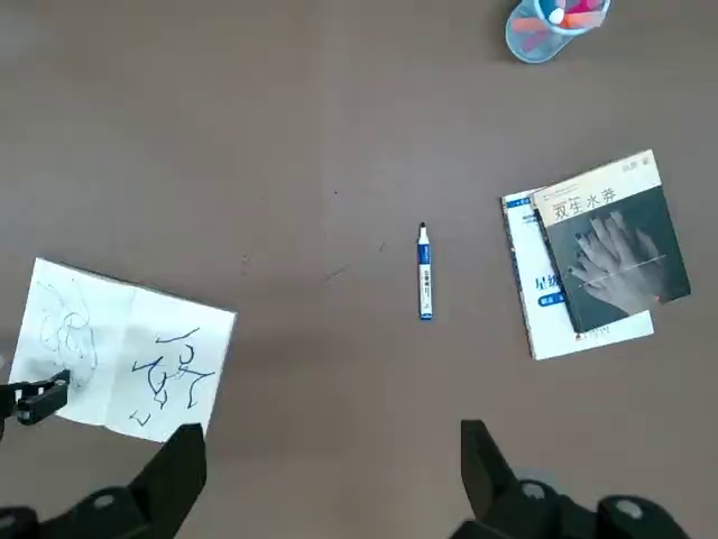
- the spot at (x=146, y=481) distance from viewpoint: 11 centimeters
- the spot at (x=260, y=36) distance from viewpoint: 59 centimeters
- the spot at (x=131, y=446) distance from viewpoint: 63 centimeters
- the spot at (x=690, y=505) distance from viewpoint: 65 centimeters
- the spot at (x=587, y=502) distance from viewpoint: 64 centimeters
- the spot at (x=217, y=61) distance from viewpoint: 59 centimeters
